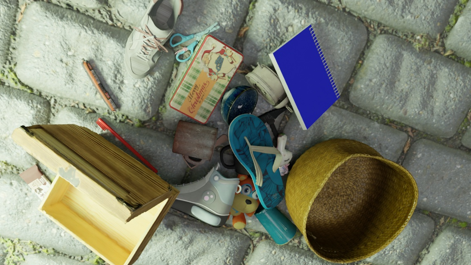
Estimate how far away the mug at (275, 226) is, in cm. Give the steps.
Edge pixels: (258, 206), (292, 238)
Actual size across the view ≈ 13.6 cm
Size in the image = √((292 − 258)² + (238 − 206)²) = 47 px
Focal length ≈ 380 px
Distance from the camera = focal length × actual size ÷ size in the image = 380 × 13.6 ÷ 47 = 110.0 cm
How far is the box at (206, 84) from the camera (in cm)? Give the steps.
Edge pixels: (225, 43), (184, 114)
Actual size across the view ≈ 20.7 cm
Size in the image = √((225 − 184)² + (114 − 43)²) = 82 px
Distance from the camera = focal length × actual size ÷ size in the image = 380 × 20.7 ÷ 82 = 95.9 cm
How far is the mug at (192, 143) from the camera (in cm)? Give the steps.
Edge pixels: (199, 124), (189, 166)
Actual size across the view ≈ 11.3 cm
Size in the image = √((199 − 189)² + (166 − 124)²) = 43 px
Distance from the camera = focal length × actual size ÷ size in the image = 380 × 11.3 ÷ 43 = 99.9 cm
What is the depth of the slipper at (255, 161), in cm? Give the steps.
Edge pixels: (237, 116), (280, 202)
Actual size across the view ≈ 24.4 cm
Size in the image = √((280 − 237)² + (202 − 116)²) = 96 px
Distance from the camera = focal length × actual size ÷ size in the image = 380 × 24.4 ÷ 96 = 96.6 cm
